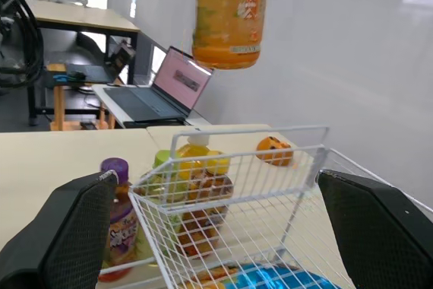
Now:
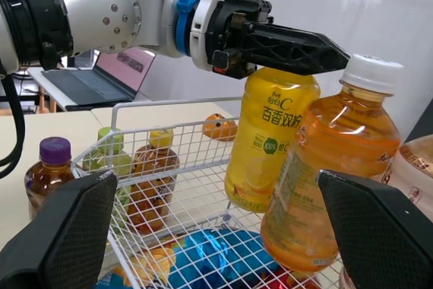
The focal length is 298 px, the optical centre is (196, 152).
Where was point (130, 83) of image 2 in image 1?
[185, 101]
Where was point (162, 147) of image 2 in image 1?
[219, 175]
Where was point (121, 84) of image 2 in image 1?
[177, 102]
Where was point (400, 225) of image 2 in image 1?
on the gripper
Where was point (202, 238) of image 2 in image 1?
[257, 275]
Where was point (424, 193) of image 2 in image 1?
out of view
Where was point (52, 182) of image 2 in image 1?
hidden
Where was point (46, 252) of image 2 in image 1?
on the gripper
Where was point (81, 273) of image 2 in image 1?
on the gripper
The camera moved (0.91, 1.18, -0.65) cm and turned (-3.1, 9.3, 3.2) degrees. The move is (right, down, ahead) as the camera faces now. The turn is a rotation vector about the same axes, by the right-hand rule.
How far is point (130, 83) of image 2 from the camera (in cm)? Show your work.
Match in image 1: (185, 101)
Lens distortion: small
Without the rotation = (185, 101) rotated by (3.1, -9.3, -3.2) degrees = (132, 85)
Parallax in x = 132 - 130 = 2 px, too small to triangulate
Depth by eye ≈ 115.2 cm
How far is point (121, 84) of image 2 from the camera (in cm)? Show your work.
Match in image 1: (177, 102)
Lens distortion: small
Without the rotation = (177, 102) rotated by (3.1, -9.3, -3.2) degrees = (124, 86)
Parallax in x = 124 - 121 = 3 px, too small to triangulate
Depth by eye ≈ 117.4 cm
